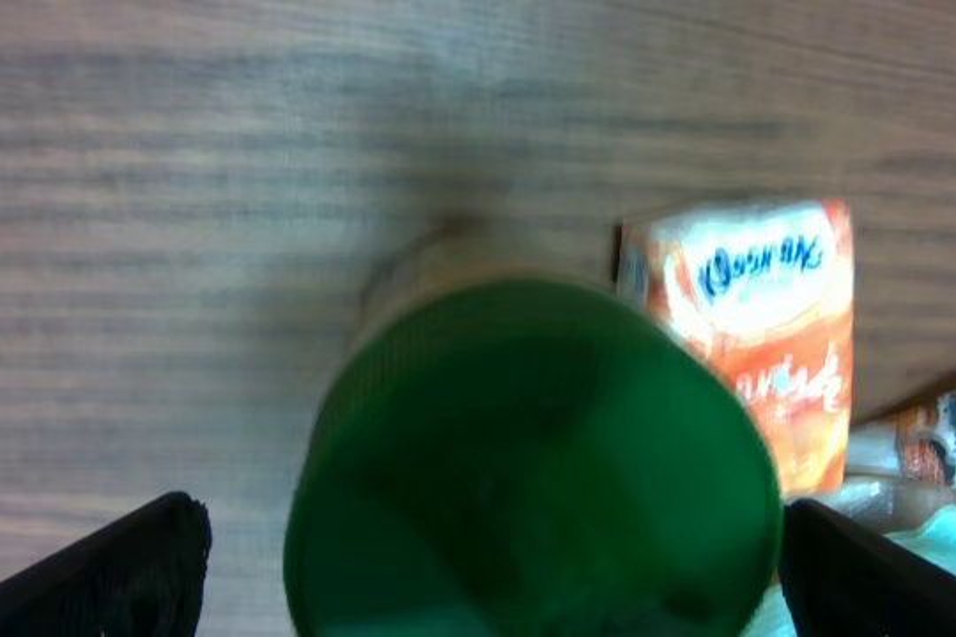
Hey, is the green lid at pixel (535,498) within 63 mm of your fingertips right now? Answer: yes
